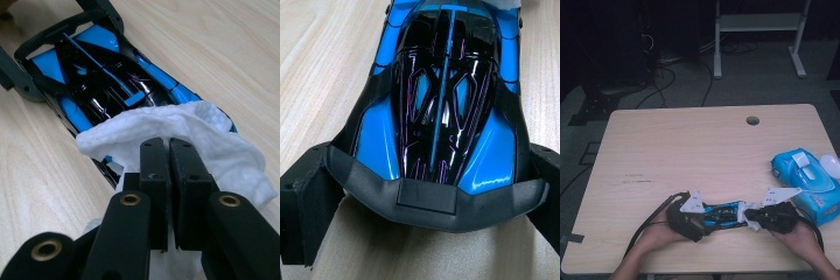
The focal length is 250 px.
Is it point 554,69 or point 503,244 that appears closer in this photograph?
point 503,244

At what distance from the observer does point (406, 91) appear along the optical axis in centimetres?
8.3

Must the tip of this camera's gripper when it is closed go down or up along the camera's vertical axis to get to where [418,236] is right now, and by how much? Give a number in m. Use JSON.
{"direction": "down", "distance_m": 0.030}

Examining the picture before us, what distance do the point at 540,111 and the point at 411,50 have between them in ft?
0.244

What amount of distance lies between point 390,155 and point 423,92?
0.077 feet

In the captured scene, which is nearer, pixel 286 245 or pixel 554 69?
pixel 286 245

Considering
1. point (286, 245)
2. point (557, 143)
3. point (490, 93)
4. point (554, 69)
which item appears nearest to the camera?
point (286, 245)

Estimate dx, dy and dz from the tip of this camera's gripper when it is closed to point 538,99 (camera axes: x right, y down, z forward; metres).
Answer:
(0.056, -0.028, 0.015)

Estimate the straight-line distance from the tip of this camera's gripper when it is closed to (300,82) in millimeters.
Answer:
81

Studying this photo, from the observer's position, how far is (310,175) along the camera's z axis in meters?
0.067

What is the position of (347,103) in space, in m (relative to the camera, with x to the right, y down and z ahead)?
(-0.037, -0.019, 0.128)

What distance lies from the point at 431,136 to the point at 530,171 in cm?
3.3

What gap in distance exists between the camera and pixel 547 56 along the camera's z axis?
0.467 feet

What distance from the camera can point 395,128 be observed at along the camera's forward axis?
80 mm

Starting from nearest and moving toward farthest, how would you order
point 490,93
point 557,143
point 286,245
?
point 286,245 < point 490,93 < point 557,143

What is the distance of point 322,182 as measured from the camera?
7.4 cm

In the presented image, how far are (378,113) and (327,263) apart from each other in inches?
2.40

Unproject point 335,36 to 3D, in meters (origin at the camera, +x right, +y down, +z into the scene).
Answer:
(-0.051, -0.063, 0.150)

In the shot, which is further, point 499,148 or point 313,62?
point 313,62

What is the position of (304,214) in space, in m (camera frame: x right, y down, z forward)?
(-0.030, 0.019, 0.063)

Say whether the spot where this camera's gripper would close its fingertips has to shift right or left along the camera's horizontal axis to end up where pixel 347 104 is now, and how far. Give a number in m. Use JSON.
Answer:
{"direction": "left", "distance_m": 0.040}

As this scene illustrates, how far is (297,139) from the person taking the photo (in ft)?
0.388

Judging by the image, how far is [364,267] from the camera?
0.094m

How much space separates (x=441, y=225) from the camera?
68 mm

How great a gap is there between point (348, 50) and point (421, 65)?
0.255 ft

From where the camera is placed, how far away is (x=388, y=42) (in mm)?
99

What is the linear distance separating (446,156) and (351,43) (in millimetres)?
107
